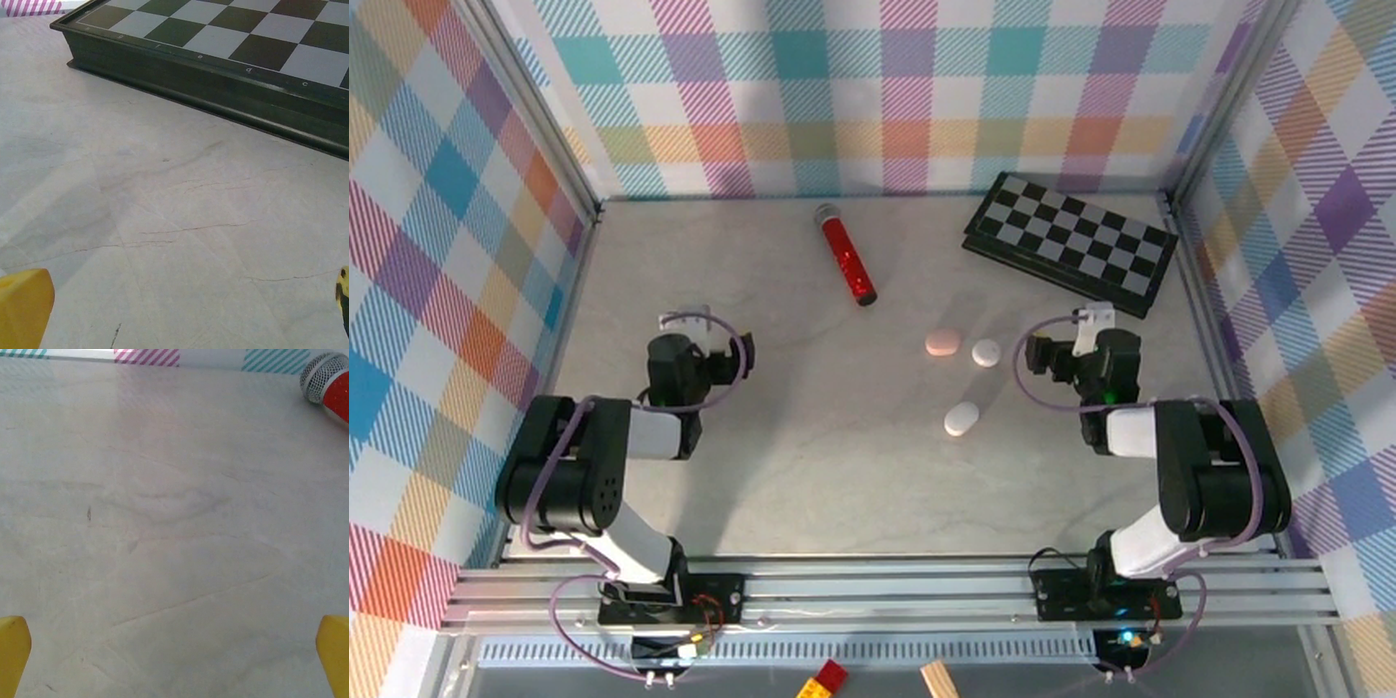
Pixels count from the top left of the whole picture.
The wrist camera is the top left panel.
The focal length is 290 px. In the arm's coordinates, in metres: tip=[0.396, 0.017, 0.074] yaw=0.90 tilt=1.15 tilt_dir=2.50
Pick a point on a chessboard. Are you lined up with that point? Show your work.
Chessboard: at (287, 58)
Where the gripper would land if lowered straight down: (201, 326)
Error right in the image ~ 0.068 m
Error up in the image ~ 0.162 m
Image right, in the arm's axes = (cos(yaw), sin(yaw)) = (cos(0.90), sin(0.90)) = (0.622, 0.783)
Image up, in the arm's axes = (-sin(yaw), cos(yaw)) = (-0.783, 0.622)
Move = error right * image right + error up * image up = 0.068 * (0.622, 0.783) + 0.162 * (-0.783, 0.622) = (-0.085, 0.154) m
Target = tip + move = (0.396, 0.017) + (-0.085, 0.154) = (0.311, 0.171) m
Length of the move = sqrt((-0.085)**2 + 0.154**2) = 0.176 m
Lined up (within 0.02 m)? 0.176 >= 0.02, so no
